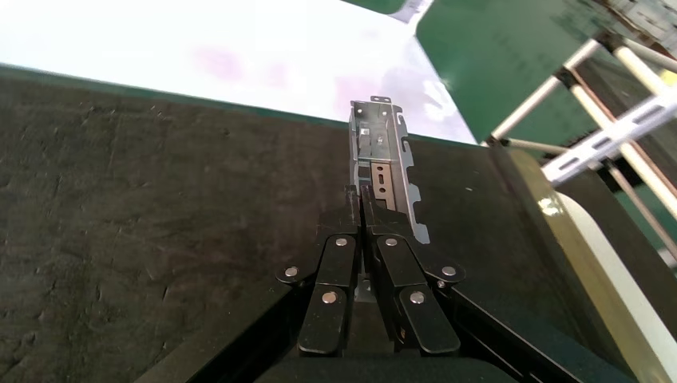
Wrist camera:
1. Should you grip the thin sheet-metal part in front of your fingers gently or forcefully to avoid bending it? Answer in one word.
Gently
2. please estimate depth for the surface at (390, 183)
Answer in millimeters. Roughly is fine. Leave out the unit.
178
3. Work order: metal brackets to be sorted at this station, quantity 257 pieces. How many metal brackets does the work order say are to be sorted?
The work order calls for 257 pieces to be sorted.
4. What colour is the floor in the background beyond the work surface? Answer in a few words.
Dark green
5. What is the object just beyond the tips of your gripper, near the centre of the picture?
It is a silver metal bracket with notches along its right edge.
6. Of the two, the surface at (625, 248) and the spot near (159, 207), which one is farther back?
surface at (625, 248)
